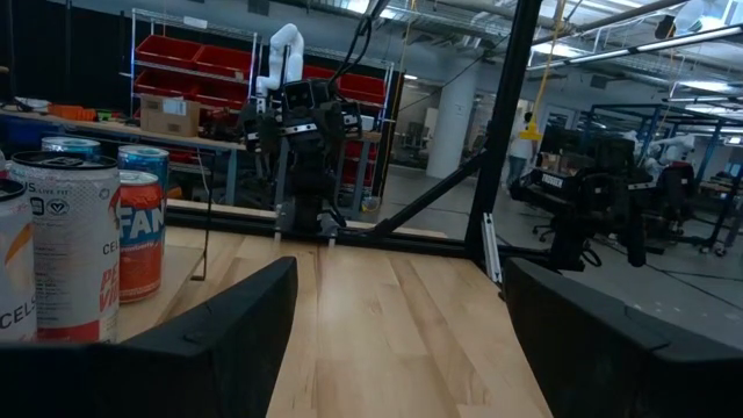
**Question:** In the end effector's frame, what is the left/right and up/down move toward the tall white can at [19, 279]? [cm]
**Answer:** left 18.0 / down 3.5

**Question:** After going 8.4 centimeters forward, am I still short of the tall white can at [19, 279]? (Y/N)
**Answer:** N

